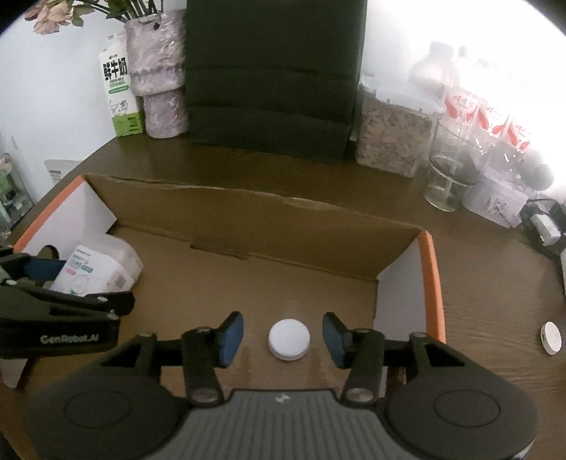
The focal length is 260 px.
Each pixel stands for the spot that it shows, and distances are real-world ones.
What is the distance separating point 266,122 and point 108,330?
33.3cm

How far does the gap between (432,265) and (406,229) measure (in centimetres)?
3.7

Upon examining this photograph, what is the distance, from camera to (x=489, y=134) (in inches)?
11.12

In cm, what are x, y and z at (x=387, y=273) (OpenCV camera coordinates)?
(8.7, 1.5, 20.9)

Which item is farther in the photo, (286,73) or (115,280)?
(286,73)

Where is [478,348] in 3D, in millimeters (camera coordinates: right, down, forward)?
(180, 86, 182)

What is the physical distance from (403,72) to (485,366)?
0.424 m

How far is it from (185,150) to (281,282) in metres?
0.297

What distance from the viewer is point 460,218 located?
0.300 meters

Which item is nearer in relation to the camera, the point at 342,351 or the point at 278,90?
the point at 342,351

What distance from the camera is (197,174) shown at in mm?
339

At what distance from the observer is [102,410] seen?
0.041m

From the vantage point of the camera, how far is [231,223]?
0.213 metres

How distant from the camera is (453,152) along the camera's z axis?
26.4 centimetres

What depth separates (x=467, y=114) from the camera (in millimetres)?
277

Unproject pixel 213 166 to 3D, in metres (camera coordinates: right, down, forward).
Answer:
(-0.100, -0.127, 0.352)

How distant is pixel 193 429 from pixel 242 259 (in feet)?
0.647

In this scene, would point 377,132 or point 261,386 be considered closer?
point 261,386

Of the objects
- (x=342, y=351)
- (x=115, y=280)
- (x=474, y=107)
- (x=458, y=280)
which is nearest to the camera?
(x=342, y=351)

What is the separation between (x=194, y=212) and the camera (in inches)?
8.39

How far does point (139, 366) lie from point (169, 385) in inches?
4.82

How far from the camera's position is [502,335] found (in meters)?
0.188

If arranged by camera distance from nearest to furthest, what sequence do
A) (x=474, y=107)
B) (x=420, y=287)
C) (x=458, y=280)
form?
(x=420, y=287)
(x=458, y=280)
(x=474, y=107)
